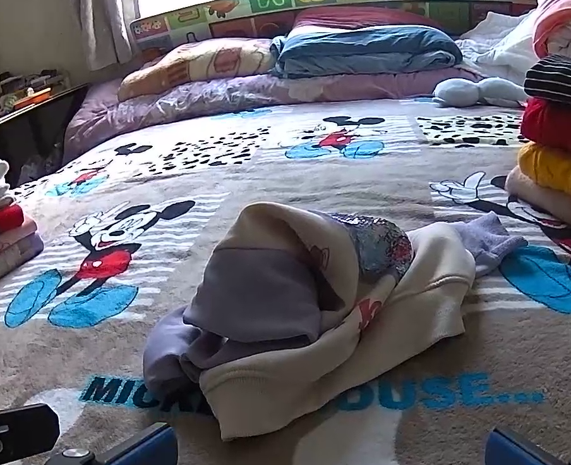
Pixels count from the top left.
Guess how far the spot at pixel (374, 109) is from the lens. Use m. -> 1.198 m
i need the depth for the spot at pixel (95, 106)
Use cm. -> 172.8 cm
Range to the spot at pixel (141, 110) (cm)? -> 154.4 cm
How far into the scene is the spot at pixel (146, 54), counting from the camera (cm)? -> 186.6 cm
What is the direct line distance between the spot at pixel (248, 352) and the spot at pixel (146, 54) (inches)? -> 73.2 in
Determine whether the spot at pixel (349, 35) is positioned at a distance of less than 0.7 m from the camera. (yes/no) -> no
